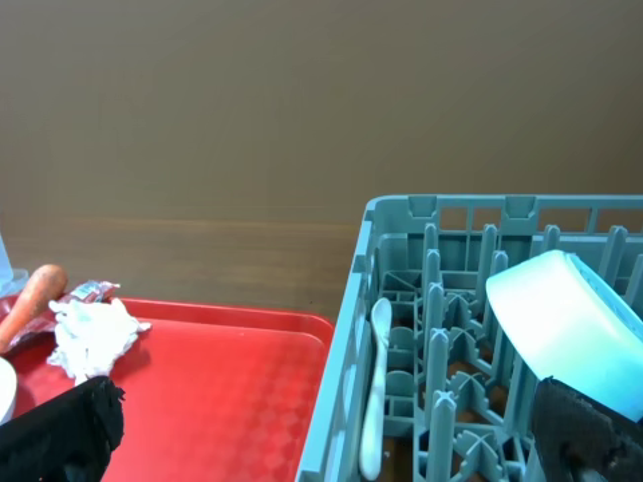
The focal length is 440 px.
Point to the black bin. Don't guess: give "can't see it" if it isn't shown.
can't see it

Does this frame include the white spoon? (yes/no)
yes

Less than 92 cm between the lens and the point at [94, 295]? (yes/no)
yes

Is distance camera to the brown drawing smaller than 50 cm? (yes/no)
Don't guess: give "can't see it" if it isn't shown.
can't see it

